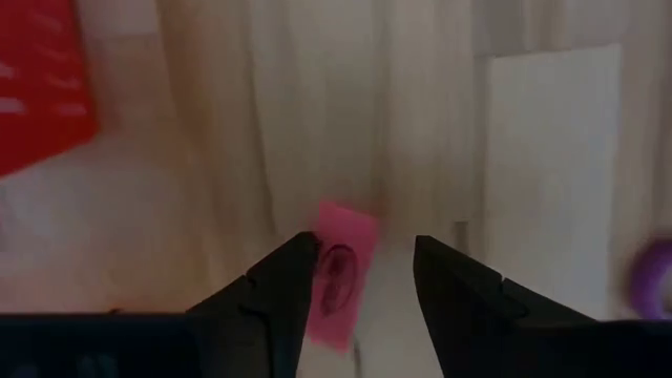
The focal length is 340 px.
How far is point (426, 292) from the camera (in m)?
0.094
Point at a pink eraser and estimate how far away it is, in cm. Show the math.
Location: (338, 275)
Edge pixels: (317, 343), (352, 210)
Span in pixels = √((352 - 317)² + (343 - 210)²) = 138 px
Real span ≈ 4.4 cm
Distance = focal length × real span / span in pixels = 340 × 4.4 / 138 = 10.8 cm
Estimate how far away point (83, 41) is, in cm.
9.5
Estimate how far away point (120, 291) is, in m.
0.112
